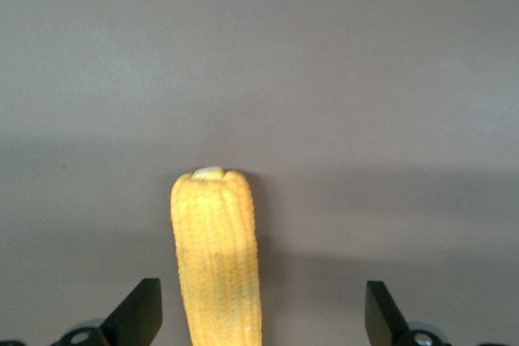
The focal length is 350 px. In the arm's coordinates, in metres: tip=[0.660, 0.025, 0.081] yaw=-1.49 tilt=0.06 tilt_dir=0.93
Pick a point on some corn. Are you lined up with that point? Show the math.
Corn: pixel (212, 203)
Where the gripper would land: (278, 237)
Error right in the image ≈ -0.034 m
Error up in the image ≈ 0.034 m
Image right, in the arm's axes = (cos(yaw), sin(yaw)) = (cos(-1.49), sin(-1.49)) = (0.081, -0.997)
Image up, in the arm's axes = (-sin(yaw), cos(yaw)) = (0.997, 0.081)
Move = error right × image right + error up × image up = -0.034 × (0.081, -0.997) + 0.034 × (0.997, 0.081) = (0.031, 0.037) m
Target = tip + move = (0.660, 0.025) + (0.031, 0.037) = (0.691, 0.062) m
Distance to move = √(0.031² + 0.037²) = 0.048 m
Lined up (within 0.02 m)? 0.048 ≥ 0.02, so no
